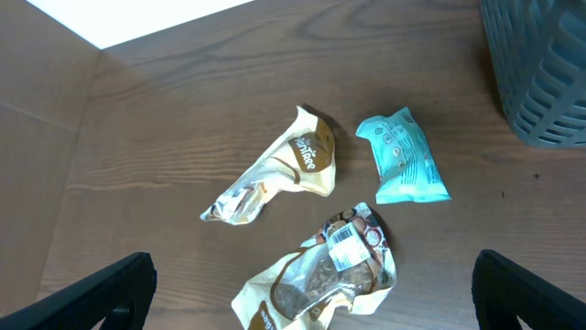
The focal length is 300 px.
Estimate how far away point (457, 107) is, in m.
0.366
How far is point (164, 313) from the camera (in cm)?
44.2
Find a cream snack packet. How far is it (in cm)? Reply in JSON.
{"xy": [294, 168], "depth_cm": 37.3}
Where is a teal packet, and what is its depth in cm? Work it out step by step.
Pixel: (412, 182)
Edges: (388, 117), (413, 201)
Size in pixels = √((413 − 388)² + (201 − 117)²) = 88 px
Physical size ≈ 10.2 cm
Depth = focal length × physical size ÷ size in pixels = 300 × 10.2 ÷ 88 = 34.8 cm
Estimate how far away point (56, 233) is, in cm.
58.8
